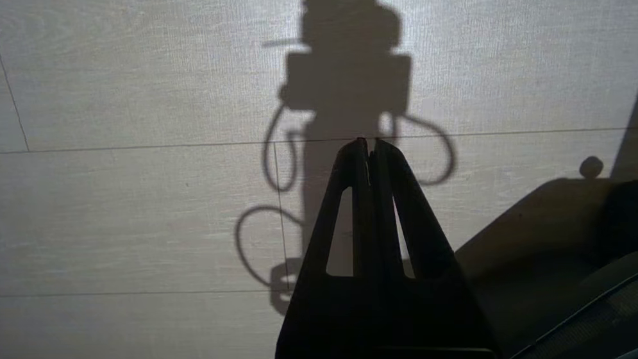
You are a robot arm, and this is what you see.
From this vantage point, how far off is the spot at pixel 252,23? In centimeters, please. Roughly is fine.
42
So how far away from us is the spot at pixel 293,212 in this picture? In centimeters, please. Roughly is fine.
50
Distance of the spot at pixel 169,20 from the lens? In centimeters, please. Roughly is fine.
43
In this picture, how far from the camera is the spot at pixel 259,279? In centimeters, please. Roughly is fine.
54
Please give distance of the spot at pixel 259,279 from the spot at pixel 138,227. In centimeters, please. Roughly is fine.
16
how far away is the spot at pixel 156,131 from the camera in this shot
In centimeters, please. Roughly is fine.
47
